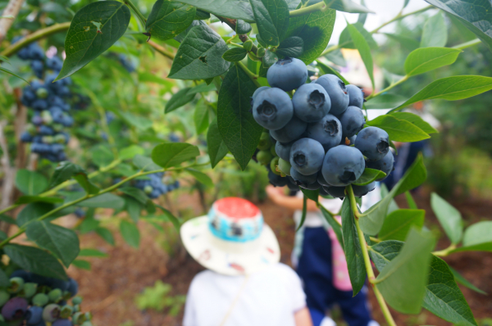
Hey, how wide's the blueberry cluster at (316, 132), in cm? 6 cm
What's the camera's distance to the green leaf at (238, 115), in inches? 6 in
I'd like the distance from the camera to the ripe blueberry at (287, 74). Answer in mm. 131 mm
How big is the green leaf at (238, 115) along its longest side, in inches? 2 in
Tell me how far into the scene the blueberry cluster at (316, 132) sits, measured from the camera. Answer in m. 0.14 m
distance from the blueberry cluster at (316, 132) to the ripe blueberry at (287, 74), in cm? 3 cm
